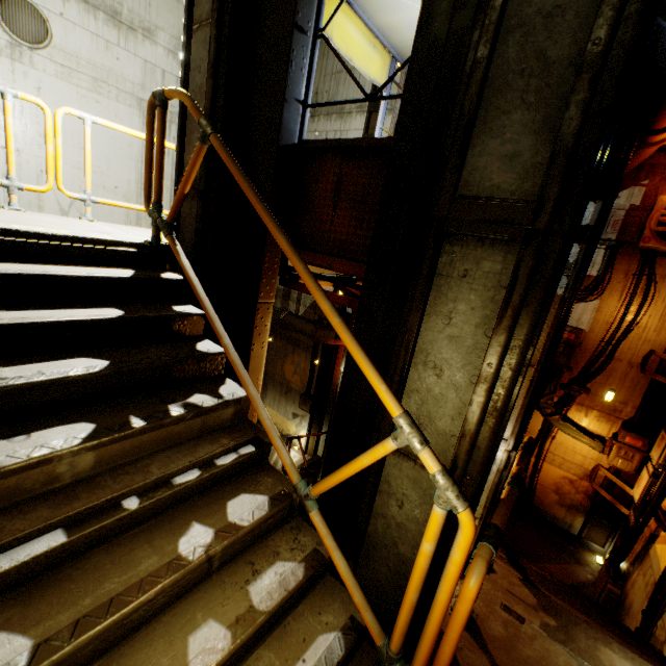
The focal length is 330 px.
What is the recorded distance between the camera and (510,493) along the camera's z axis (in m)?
2.28

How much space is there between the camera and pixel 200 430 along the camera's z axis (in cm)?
248

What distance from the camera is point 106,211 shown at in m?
8.16

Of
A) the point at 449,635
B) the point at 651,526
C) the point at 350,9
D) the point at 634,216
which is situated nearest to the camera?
the point at 449,635

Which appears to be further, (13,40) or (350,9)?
(13,40)

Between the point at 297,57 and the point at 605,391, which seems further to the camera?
the point at 605,391

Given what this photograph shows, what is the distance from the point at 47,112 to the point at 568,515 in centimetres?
1151

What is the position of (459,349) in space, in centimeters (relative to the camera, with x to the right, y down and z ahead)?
(75, 10, 197)

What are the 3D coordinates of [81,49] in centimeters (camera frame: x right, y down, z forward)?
(-526, -593, 697)

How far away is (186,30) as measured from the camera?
3232mm

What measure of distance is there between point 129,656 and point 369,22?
661 cm

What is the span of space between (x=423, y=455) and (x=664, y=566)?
5.12m

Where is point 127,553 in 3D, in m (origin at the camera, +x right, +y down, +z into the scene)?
(-1.11, 1.19, 1.80)

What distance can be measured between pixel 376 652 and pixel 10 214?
5125 mm

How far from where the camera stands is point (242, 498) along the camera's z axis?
7.54 feet

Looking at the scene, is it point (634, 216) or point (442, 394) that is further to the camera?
point (634, 216)

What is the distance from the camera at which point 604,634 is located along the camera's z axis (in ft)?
9.37

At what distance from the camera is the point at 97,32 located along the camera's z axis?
7074 mm

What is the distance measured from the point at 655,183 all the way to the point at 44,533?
931 cm

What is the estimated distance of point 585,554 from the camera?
689 centimetres

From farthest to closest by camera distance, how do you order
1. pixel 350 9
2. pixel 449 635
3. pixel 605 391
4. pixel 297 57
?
pixel 605 391
pixel 350 9
pixel 297 57
pixel 449 635

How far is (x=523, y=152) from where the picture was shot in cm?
168

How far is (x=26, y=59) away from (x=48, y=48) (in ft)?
1.61
